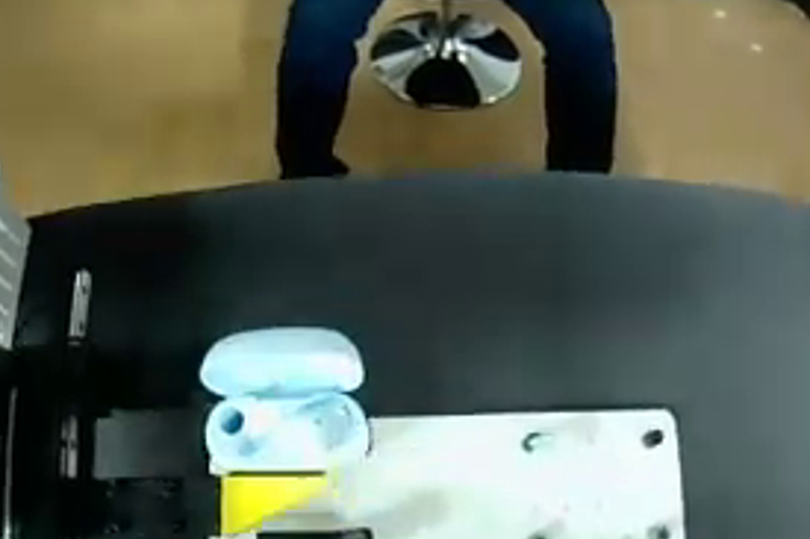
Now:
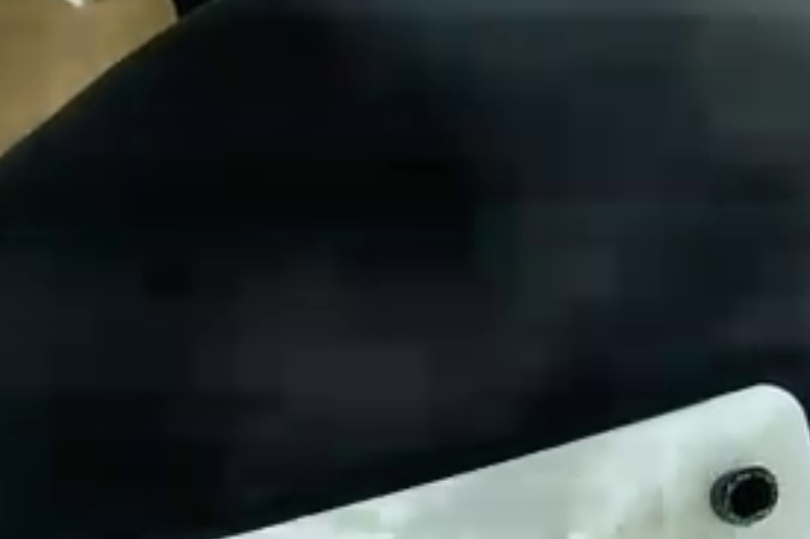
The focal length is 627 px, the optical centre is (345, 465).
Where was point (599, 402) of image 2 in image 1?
[601, 402]
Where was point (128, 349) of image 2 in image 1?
[412, 325]
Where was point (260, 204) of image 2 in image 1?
[490, 290]
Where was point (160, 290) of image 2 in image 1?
[435, 306]
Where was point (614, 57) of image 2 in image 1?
[634, 286]
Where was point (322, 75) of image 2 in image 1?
[524, 245]
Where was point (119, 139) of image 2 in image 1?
[414, 221]
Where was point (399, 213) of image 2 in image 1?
[546, 317]
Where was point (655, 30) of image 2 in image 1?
[652, 280]
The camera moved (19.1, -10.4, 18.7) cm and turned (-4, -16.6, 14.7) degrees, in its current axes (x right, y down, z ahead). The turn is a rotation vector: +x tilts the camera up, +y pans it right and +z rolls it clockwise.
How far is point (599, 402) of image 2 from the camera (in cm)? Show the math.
In image 1: (601, 402)
Lens distortion: too large to triangulate
Depth by eye ≈ 12.7 cm
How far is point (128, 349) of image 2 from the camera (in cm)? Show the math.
In image 1: (412, 325)
Lens distortion: too large to triangulate
Depth by eye ≈ 17.9 cm
